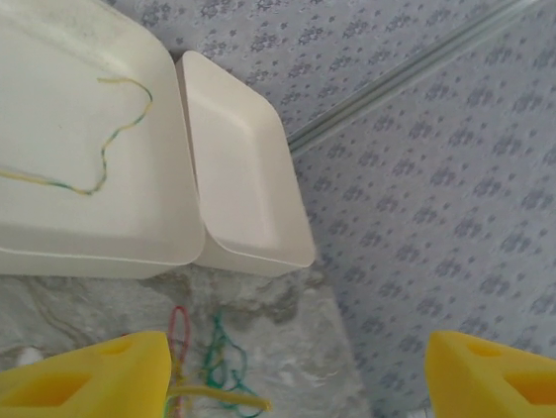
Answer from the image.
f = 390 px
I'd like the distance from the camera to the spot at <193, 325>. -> 0.502 meters
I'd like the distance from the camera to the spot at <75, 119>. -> 0.490 meters
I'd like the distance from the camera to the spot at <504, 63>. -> 0.742 meters
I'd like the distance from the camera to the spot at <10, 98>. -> 0.434 meters
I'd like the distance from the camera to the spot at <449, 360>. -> 0.079 meters
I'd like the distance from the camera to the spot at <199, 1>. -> 0.566 meters
